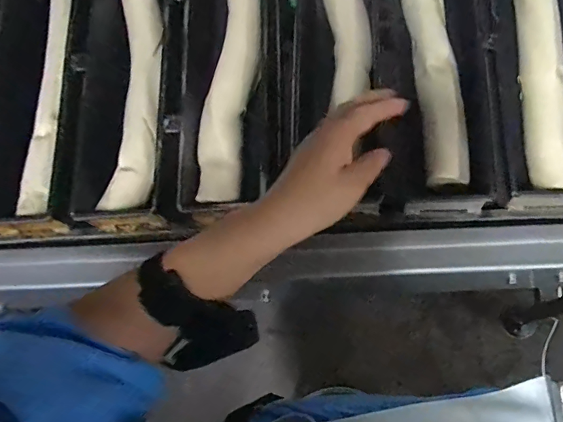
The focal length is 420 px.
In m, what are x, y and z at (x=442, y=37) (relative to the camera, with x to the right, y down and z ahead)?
(0.188, -0.196, 0.484)

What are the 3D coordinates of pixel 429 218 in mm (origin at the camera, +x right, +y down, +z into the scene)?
(163, 8, 436)

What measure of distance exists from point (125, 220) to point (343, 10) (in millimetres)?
344

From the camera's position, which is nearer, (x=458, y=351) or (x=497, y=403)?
(x=497, y=403)

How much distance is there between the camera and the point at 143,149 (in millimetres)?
523

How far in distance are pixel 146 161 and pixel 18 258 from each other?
18.9cm

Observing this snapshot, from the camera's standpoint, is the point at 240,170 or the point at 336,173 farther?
the point at 240,170

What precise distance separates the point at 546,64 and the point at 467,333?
83.2cm

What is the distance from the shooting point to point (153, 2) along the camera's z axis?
0.59 meters

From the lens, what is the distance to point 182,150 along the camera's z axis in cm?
49.0

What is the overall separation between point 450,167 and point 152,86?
13.84 inches

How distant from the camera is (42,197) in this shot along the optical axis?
50.9 centimetres

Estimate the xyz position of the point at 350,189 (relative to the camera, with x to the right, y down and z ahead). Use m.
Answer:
(0.058, -0.016, 0.336)

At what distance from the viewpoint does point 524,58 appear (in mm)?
469

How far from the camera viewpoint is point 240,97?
0.52 m

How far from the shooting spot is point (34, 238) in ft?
1.70

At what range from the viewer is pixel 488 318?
1063mm

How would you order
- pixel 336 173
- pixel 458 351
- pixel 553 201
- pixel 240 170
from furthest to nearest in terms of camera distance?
pixel 458 351
pixel 240 170
pixel 553 201
pixel 336 173

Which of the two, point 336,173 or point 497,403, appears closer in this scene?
point 336,173

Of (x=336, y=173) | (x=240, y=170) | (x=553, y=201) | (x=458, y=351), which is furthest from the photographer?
(x=458, y=351)

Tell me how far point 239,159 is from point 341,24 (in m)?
0.20

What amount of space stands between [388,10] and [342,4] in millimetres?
55

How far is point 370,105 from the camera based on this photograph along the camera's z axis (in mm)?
360
